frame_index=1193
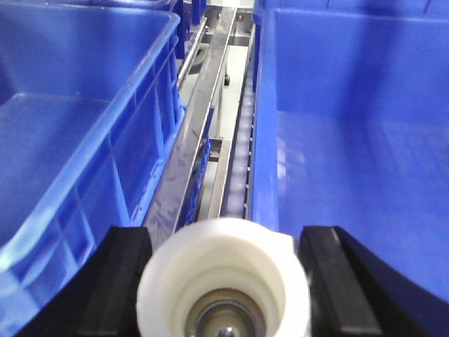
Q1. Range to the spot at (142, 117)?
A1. About 16.0 inches.

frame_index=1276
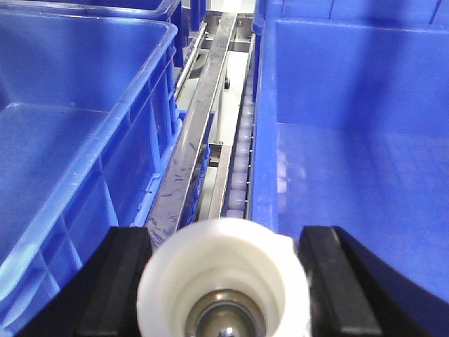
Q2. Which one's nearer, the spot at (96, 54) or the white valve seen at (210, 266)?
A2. the white valve seen at (210, 266)

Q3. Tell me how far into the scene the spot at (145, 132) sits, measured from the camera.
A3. I'd say 17.2 inches.

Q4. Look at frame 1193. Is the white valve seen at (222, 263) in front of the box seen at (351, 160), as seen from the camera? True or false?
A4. True

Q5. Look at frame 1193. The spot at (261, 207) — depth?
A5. That's 8.6 inches.

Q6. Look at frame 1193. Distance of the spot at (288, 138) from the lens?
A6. I'd say 20.6 inches.

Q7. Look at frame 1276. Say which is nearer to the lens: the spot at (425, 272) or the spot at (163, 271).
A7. It's the spot at (163, 271).

